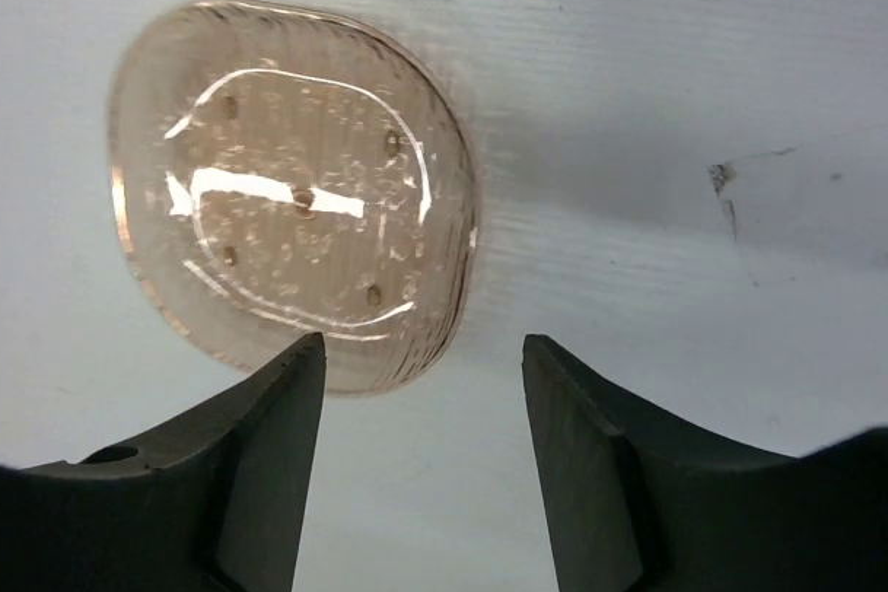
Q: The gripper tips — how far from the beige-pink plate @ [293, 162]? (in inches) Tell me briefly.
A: Estimated at 4.2 inches.
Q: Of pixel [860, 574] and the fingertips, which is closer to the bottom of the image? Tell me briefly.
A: Pixel [860, 574] is closer to the bottom edge than the fingertips.
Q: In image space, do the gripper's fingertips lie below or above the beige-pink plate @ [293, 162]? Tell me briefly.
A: The gripper's fingertips appear below the beige-pink plate @ [293, 162] in the picture.
